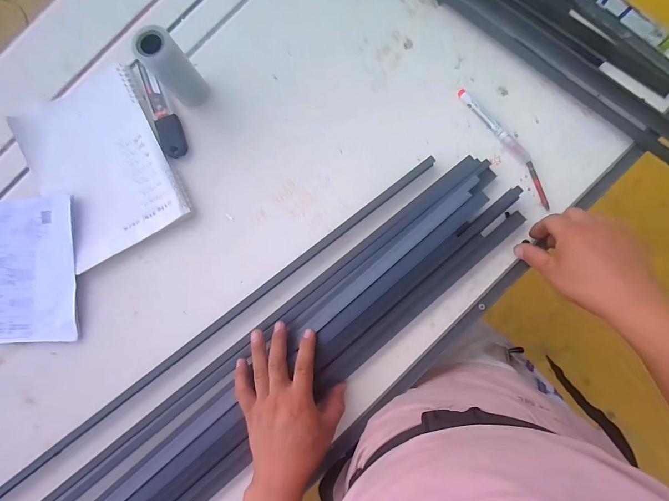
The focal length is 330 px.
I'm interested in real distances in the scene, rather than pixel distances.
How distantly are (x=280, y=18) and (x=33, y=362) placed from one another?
0.61 m

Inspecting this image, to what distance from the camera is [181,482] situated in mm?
425

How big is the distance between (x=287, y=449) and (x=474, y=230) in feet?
1.10

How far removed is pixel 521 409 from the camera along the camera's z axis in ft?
1.09

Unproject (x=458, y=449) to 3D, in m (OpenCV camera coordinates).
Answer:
(0.105, 0.168, 0.279)

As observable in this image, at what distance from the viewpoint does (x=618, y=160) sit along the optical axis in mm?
431

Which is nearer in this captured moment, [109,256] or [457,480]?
[457,480]

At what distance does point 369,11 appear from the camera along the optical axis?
18.81 inches

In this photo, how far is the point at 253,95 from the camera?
0.48 metres

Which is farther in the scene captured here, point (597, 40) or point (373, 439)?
point (597, 40)

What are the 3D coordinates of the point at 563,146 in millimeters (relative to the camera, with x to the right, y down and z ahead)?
(310, -140, 446)

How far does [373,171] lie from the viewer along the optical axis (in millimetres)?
465

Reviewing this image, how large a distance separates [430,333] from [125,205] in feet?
1.50

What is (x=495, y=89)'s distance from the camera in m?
0.46

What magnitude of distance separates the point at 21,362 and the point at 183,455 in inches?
10.50

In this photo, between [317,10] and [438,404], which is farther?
[317,10]

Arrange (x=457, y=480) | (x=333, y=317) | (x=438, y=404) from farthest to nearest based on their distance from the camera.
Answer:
(x=333, y=317), (x=438, y=404), (x=457, y=480)

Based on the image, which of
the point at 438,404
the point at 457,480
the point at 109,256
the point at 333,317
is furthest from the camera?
the point at 109,256

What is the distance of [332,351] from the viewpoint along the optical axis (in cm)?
40.6

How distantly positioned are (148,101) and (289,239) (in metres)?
0.29

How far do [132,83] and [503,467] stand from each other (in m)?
0.64

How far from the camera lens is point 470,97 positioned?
449 mm

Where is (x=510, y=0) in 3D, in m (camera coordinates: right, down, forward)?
(0.241, -0.343, 0.454)
